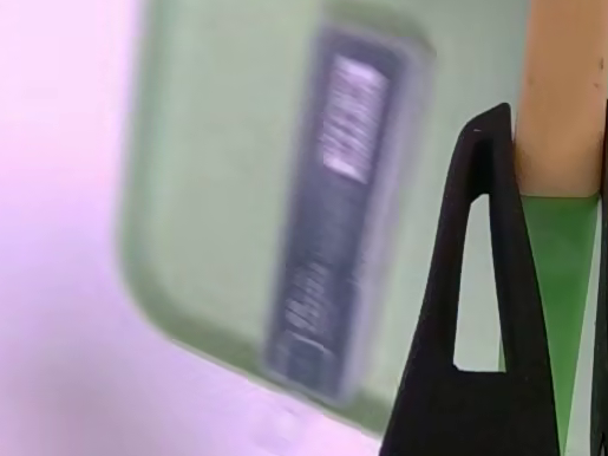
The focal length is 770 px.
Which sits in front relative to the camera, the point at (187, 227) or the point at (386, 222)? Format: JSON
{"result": "point at (386, 222)"}
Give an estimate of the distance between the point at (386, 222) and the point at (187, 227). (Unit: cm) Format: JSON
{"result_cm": 8.2}
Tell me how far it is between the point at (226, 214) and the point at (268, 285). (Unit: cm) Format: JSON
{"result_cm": 3.0}
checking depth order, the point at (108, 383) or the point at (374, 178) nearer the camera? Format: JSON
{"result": "point at (374, 178)"}
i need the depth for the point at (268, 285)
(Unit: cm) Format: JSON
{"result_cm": 28.8}
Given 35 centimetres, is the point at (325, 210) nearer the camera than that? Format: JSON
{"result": true}
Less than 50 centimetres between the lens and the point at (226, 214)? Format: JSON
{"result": true}
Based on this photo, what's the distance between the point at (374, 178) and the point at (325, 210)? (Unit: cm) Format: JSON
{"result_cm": 2.2}
